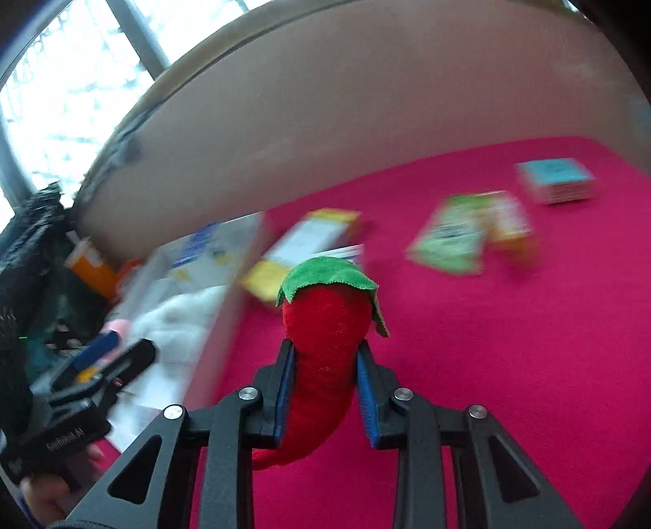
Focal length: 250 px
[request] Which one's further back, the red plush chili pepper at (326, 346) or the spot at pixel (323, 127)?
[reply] spot at pixel (323, 127)
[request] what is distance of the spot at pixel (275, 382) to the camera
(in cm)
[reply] 8.3
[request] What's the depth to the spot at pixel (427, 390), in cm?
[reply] 13.0
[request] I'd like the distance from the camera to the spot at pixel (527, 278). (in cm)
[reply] 13.9
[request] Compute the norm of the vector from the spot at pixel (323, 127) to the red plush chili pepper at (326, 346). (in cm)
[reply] 29.7
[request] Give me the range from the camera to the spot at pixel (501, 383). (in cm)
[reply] 10.9
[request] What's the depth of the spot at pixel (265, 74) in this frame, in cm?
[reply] 23.5
